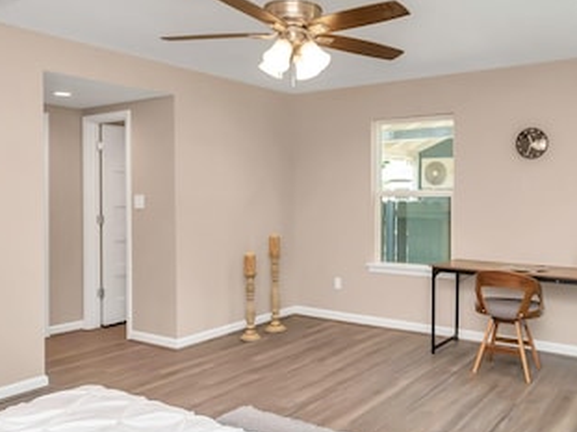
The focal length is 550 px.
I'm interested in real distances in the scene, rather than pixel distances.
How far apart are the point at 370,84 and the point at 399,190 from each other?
1125mm

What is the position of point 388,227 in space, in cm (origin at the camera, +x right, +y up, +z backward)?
(106, -11, -569)

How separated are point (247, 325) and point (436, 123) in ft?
8.83

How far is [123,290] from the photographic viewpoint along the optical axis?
619 centimetres

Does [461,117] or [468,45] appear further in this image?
[461,117]

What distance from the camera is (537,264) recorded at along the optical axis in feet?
15.1

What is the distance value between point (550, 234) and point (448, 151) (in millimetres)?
1245

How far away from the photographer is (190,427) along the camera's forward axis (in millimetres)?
1954

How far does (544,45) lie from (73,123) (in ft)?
14.7

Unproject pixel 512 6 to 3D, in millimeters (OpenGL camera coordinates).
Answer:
(1375, 1281, -3231)

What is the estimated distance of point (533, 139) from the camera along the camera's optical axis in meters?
4.59

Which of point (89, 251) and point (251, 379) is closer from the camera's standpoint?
point (251, 379)

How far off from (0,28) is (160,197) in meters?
1.85

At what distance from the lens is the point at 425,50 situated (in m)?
4.26

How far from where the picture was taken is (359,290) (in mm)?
5774

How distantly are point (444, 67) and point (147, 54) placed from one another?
2545mm

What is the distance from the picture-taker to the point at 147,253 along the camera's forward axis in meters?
5.24

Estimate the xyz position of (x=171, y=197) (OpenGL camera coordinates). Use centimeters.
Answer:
(-102, 17, -500)

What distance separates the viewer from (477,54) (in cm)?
435

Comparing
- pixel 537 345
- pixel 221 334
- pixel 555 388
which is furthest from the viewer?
pixel 221 334

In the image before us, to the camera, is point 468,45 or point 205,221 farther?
point 205,221

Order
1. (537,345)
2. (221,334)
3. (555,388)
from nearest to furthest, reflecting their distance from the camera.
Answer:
(555,388) < (537,345) < (221,334)

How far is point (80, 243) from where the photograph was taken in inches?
231
